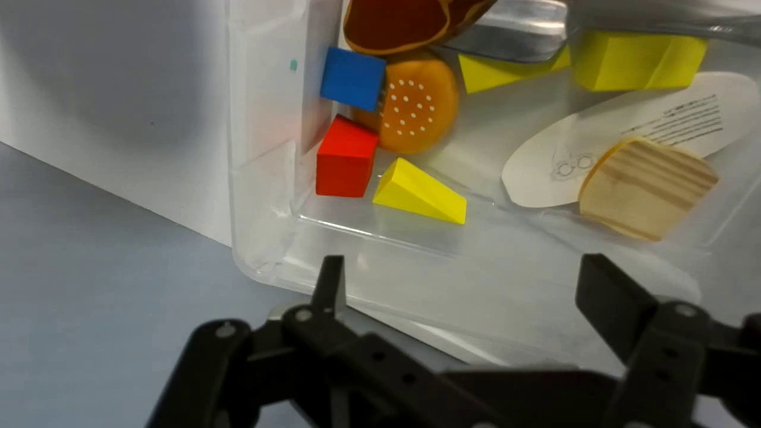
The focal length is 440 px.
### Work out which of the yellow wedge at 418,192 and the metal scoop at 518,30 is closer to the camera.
the metal scoop

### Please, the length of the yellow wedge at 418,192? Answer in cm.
6.9 cm

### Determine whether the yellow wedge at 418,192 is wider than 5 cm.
no

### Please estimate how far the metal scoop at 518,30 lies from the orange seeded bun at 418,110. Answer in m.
0.072 m

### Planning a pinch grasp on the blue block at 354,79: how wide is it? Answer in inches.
1.4 in

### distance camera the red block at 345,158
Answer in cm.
27.1 cm

